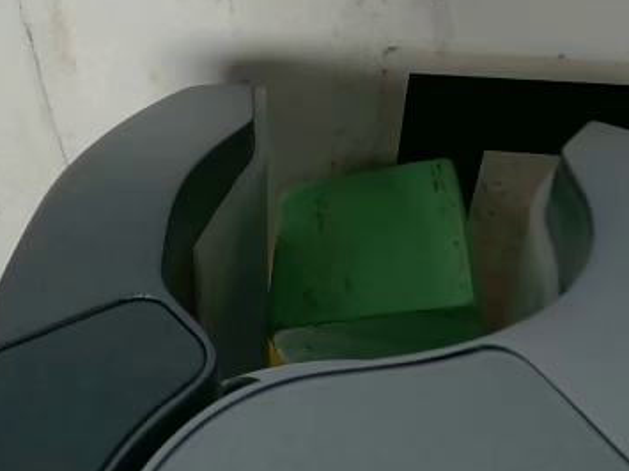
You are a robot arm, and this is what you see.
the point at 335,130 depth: 15.1 cm
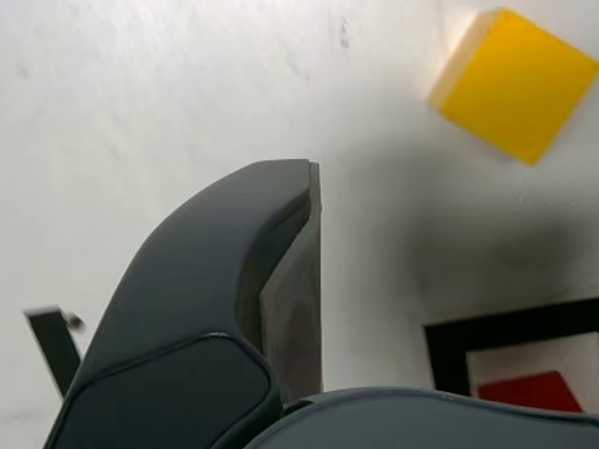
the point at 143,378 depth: 7.2 cm
